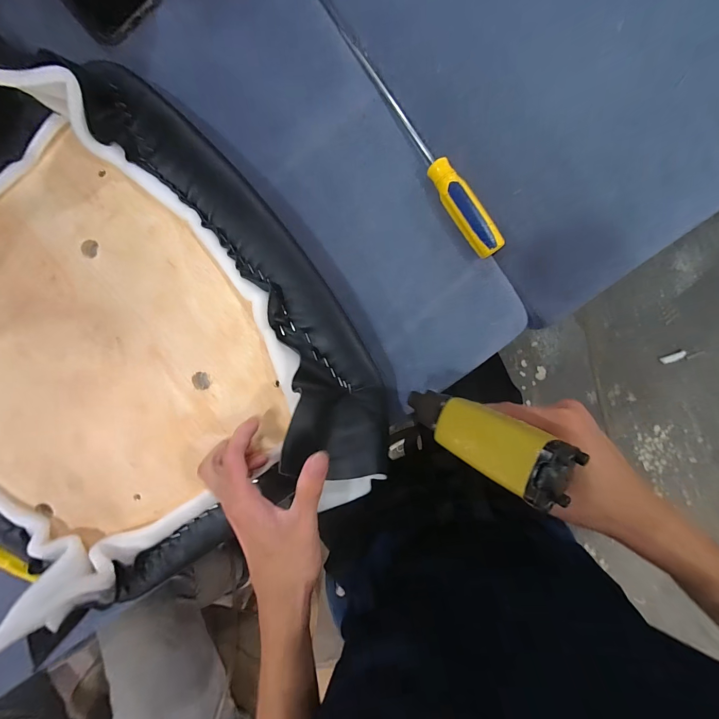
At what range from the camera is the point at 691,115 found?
1.161ft

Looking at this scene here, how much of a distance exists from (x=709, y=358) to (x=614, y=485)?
4.511 ft

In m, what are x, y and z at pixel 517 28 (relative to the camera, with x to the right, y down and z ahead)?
(0.170, -0.356, 0.358)

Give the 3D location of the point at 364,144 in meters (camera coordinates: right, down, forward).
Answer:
(0.006, -0.237, 0.368)

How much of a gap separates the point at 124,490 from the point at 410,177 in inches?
17.97

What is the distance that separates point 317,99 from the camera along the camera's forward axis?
36.4 cm

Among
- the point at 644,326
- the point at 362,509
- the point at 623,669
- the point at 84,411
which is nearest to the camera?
the point at 623,669

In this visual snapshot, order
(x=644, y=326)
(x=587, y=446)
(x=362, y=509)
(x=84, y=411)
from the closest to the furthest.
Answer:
1. (x=587, y=446)
2. (x=84, y=411)
3. (x=362, y=509)
4. (x=644, y=326)

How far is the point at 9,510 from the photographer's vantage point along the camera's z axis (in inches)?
13.64

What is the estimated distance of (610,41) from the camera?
0.35 m

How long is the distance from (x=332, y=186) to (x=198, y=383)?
10.13 inches

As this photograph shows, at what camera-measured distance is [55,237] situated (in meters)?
0.34

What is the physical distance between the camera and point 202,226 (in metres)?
0.32

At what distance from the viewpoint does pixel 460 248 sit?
1.228ft

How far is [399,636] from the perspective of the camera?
0.38 metres

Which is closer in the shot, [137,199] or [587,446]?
[587,446]

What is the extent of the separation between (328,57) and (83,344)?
1.303 feet

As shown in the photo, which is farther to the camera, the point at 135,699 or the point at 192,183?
the point at 135,699

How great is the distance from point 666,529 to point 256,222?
1.369 ft

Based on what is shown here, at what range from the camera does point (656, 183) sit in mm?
363

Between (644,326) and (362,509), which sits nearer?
(362,509)

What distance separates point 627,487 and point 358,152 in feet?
1.30

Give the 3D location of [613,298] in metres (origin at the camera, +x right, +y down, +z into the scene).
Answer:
(0.873, -0.208, 1.148)
